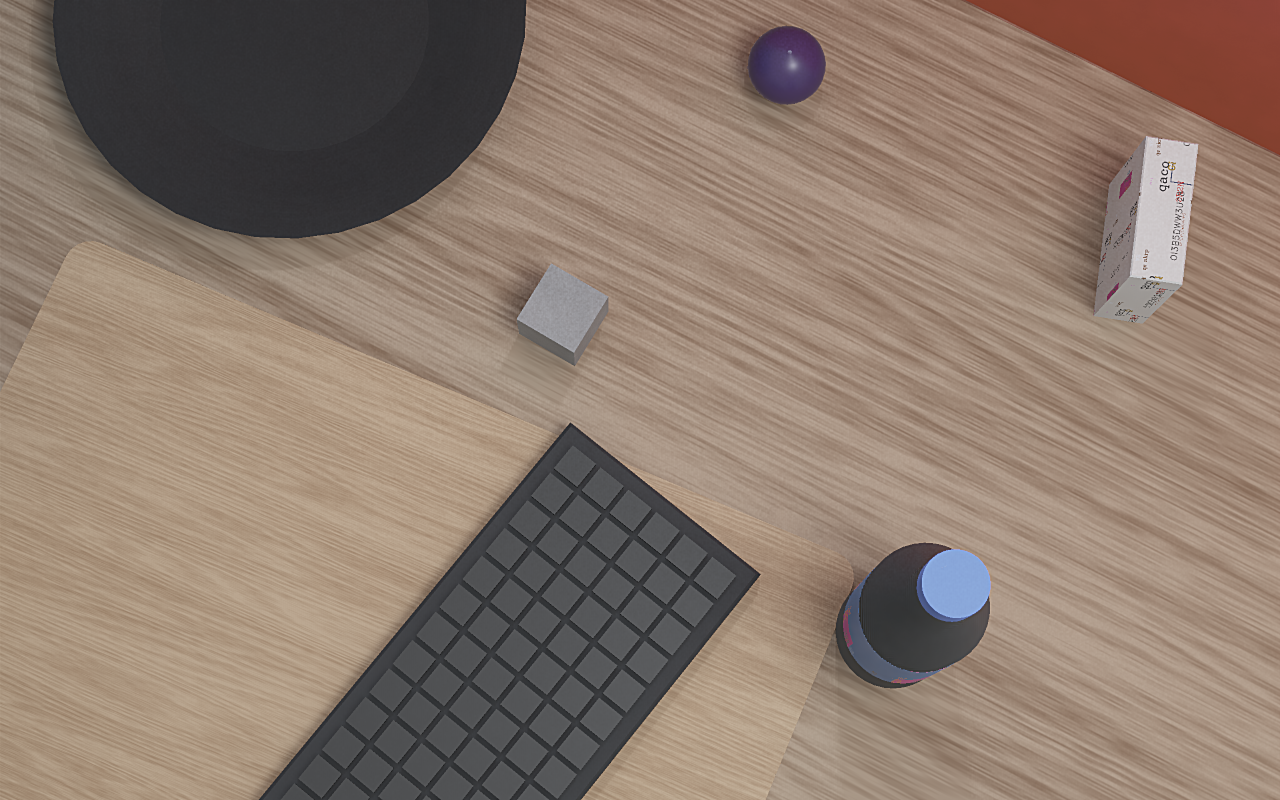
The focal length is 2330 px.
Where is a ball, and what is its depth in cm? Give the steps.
Pixel: (786, 65)
Endpoints: (787, 26), (787, 104)
Span in the image = 104 - 26 = 78 px
Real span ~ 4.2 cm
Depth = focal length * real span / span in the image = 2330 * 4.2 / 78 = 125.5 cm
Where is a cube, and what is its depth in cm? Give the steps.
Pixel: (562, 314)
Endpoints: (543, 347), (581, 282)
Span in the image = sqrt((581 - 543)**2 + (347 - 282)**2) = 75 px
Real span ~ 4.1 cm
Depth = focal length * real span / span in the image = 2330 * 4.1 / 75 = 127.4 cm
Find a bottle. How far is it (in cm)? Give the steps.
Pixel: (914, 615)
Endpoints: (872, 571), (960, 659)
Span in the image = sqrt((960 - 872)**2 + (659 - 571)**2) = 124 px
Real span ~ 5.8 cm
Depth = focal length * real span / span in the image = 2330 * 5.8 / 124 = 109.0 cm
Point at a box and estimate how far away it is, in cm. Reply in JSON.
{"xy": [1146, 230], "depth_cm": 119.0}
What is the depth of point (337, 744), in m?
1.21
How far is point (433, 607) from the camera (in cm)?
122.4
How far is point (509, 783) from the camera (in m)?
1.21
